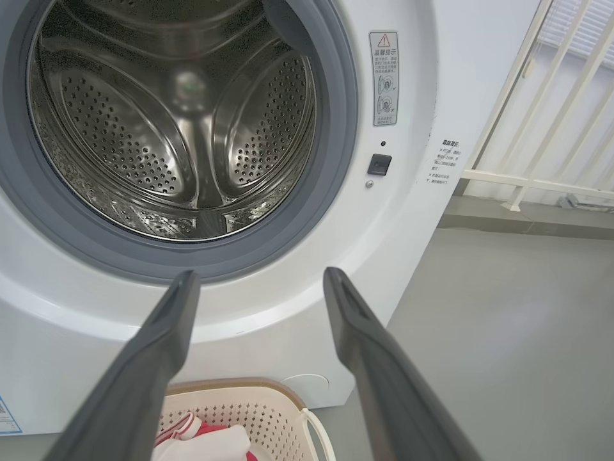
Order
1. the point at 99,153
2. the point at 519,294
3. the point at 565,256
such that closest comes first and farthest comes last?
the point at 99,153
the point at 519,294
the point at 565,256

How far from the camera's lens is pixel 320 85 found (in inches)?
11.60

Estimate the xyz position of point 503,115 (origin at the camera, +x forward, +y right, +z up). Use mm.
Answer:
(1543, 906, 529)

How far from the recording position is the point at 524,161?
1.667 m

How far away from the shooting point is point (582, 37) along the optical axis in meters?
1.397

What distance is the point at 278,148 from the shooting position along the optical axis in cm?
64.9

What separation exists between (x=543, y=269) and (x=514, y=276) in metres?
0.217

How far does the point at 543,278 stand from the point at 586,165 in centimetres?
92.2

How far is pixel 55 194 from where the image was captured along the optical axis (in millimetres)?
286

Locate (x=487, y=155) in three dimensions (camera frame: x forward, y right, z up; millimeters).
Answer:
(1673, 902, 375)

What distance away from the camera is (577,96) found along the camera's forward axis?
149.6cm

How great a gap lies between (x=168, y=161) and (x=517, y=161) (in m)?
1.700

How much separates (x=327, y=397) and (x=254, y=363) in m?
0.182

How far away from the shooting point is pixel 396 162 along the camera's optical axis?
1.137ft

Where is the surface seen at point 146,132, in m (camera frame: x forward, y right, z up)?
(0.576, -0.308, 0.190)

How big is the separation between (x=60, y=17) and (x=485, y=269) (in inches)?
54.24

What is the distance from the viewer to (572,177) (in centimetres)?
177.8

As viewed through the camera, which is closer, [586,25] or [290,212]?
[290,212]

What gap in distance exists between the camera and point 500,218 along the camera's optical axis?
1.581 meters

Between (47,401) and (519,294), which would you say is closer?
(47,401)

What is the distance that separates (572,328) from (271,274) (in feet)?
3.603

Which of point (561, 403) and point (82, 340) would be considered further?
point (561, 403)

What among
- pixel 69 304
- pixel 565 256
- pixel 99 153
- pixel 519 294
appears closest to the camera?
pixel 69 304
